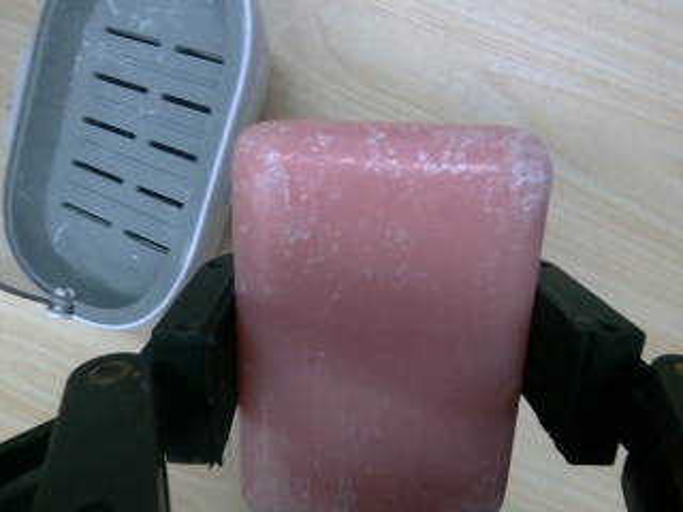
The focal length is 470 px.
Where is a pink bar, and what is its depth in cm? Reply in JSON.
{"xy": [391, 212], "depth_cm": 7.2}
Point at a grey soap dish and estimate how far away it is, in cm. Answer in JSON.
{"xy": [133, 94], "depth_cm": 16.6}
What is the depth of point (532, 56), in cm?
18.0
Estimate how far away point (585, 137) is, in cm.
18.2
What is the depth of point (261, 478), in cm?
8.6
